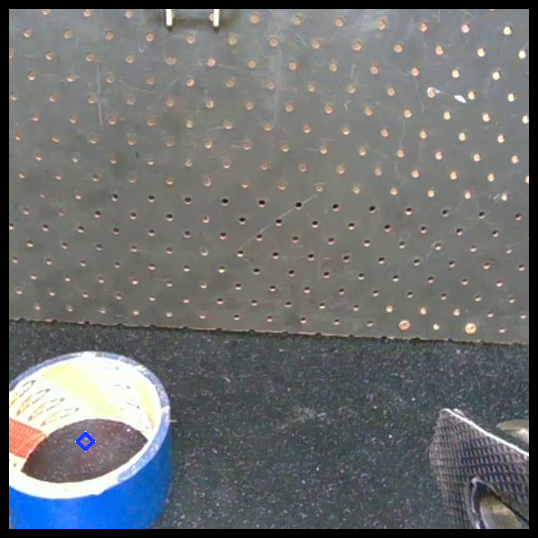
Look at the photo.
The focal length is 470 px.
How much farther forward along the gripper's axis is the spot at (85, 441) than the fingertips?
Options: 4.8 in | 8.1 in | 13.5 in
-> 4.8 in
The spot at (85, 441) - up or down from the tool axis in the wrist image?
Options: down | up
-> down
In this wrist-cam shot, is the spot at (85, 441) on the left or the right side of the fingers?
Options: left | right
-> left
